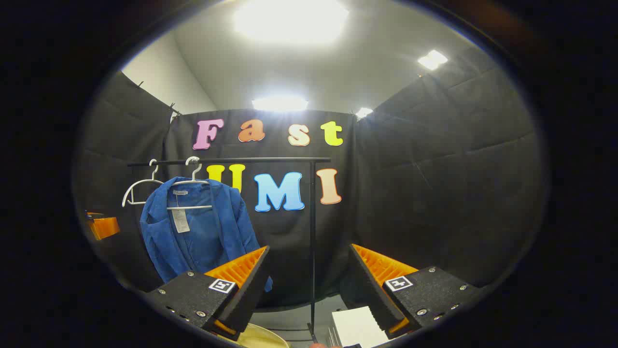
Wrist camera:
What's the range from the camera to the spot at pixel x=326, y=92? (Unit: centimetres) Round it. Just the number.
230
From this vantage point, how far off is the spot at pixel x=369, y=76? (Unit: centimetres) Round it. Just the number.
182
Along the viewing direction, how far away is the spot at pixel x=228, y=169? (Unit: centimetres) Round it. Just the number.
105
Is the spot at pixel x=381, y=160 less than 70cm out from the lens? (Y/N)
N
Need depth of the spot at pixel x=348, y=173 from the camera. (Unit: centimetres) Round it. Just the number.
121
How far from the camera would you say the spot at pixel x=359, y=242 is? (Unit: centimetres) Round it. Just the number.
104
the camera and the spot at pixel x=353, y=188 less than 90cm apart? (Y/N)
N
